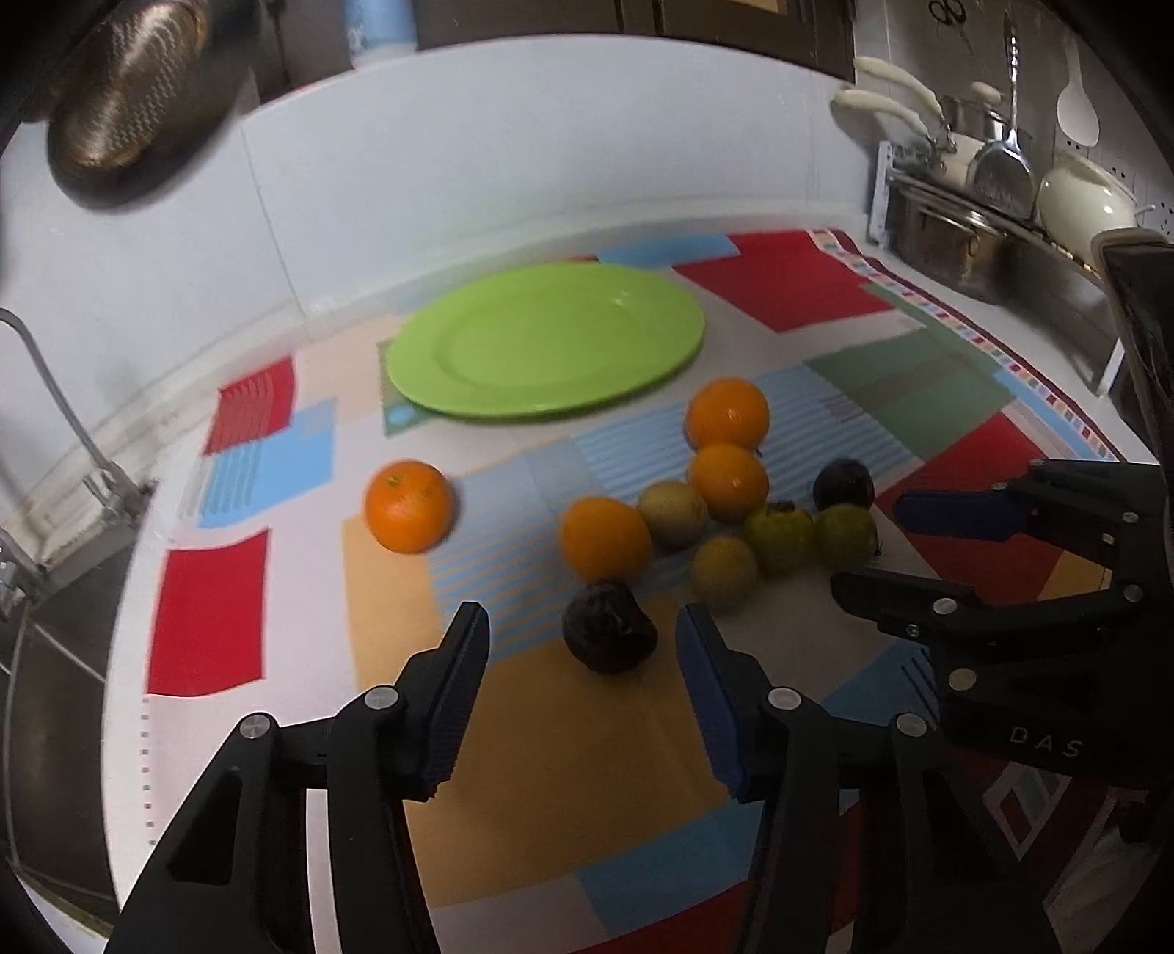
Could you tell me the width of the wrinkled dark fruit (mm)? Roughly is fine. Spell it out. twenty-six millimetres
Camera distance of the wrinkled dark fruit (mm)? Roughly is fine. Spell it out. one hundred thirty-three millimetres
